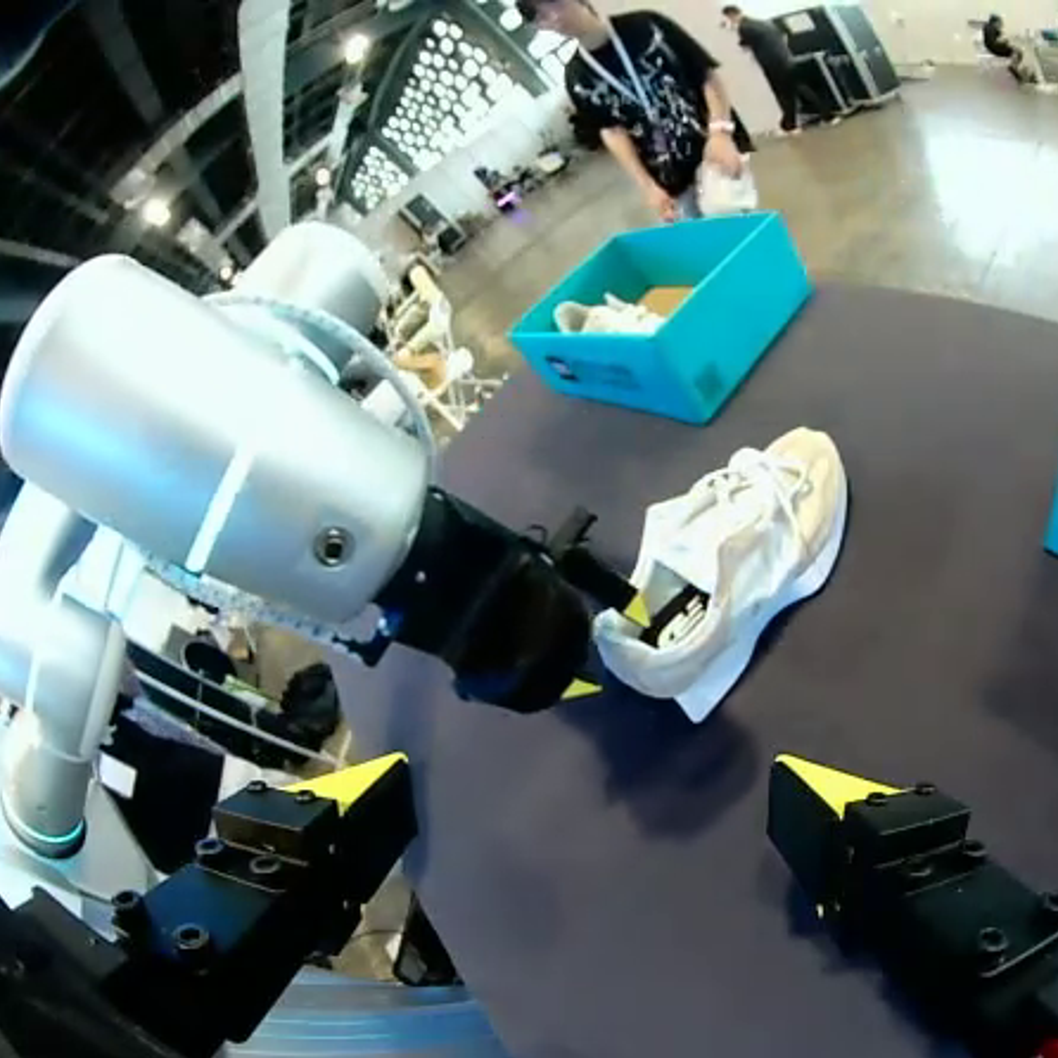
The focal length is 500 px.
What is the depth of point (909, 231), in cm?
166.1
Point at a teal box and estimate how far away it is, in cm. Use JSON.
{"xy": [741, 266], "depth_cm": 50.0}
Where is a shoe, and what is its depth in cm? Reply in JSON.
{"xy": [746, 544], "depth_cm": 34.8}
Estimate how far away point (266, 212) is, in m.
3.921
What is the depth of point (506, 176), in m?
5.522
